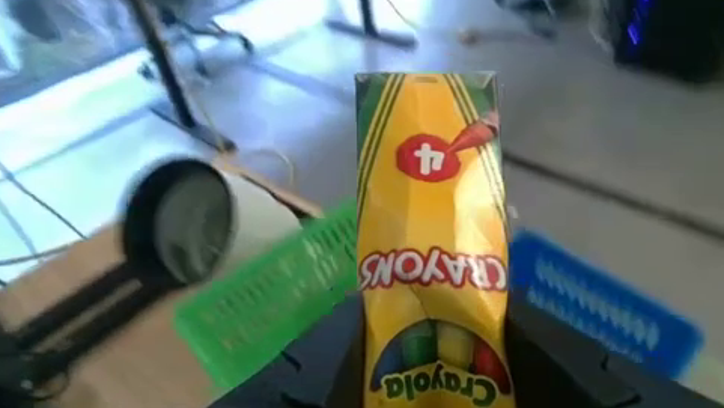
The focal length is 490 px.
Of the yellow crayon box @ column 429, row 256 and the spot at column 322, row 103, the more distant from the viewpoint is the spot at column 322, row 103.
